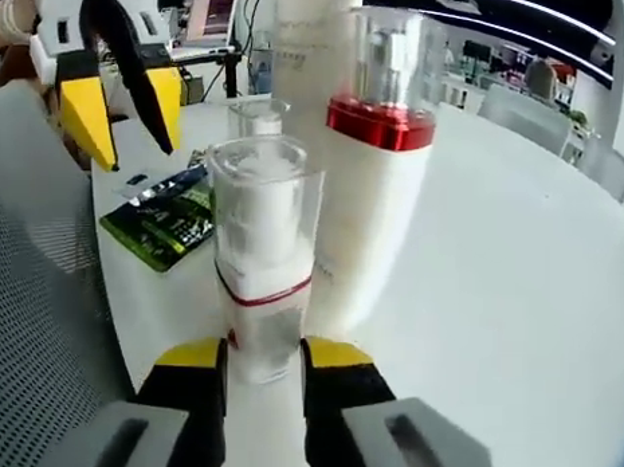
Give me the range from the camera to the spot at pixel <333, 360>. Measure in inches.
It's about 3.6 inches away.
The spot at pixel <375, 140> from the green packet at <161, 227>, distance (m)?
It's about 0.200 meters.
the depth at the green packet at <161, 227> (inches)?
It's 8.7 inches away.
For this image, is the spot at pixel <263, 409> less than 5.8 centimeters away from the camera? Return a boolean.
false
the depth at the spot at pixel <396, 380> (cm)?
It's about 14.2 centimeters away.
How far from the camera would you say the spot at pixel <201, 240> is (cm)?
Roughly 21.3 centimeters.
